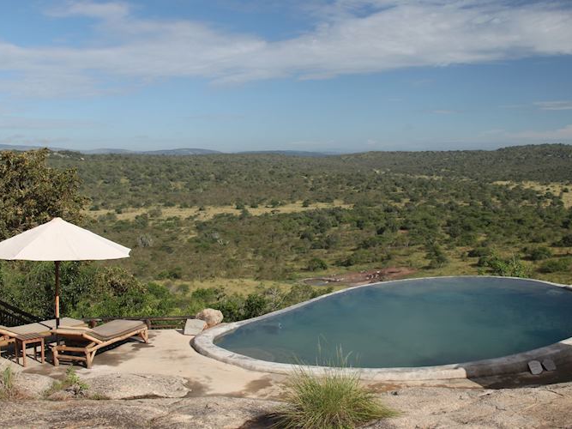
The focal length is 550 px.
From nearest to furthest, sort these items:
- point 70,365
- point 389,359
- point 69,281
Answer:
point 70,365
point 389,359
point 69,281

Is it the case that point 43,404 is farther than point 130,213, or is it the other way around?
point 130,213

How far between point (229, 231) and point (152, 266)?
876 centimetres

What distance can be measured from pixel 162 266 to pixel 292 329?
14.1m

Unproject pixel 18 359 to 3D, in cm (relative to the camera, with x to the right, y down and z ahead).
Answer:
(-376, 204, 769)

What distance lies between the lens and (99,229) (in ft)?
104

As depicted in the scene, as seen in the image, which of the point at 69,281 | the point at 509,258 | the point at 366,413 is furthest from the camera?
the point at 509,258

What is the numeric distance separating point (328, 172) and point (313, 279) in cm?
5289

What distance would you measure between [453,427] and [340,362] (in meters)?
4.06

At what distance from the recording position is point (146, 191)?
49.2 meters

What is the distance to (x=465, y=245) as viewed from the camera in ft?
84.7

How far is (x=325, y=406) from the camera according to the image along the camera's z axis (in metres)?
5.02

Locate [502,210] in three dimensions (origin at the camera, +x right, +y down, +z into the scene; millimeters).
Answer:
(13997, -249, 35399)

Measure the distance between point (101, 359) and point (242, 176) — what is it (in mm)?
54116

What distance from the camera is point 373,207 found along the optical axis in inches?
1613

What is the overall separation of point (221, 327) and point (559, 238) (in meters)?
21.2

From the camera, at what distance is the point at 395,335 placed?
35.0 ft

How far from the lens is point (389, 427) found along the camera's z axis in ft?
16.0

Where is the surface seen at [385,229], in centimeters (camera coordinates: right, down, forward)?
(551, 83, 3037)

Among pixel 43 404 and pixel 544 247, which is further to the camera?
pixel 544 247

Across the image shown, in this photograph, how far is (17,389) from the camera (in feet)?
19.6

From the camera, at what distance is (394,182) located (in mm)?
57764

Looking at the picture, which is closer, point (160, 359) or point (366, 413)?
point (366, 413)
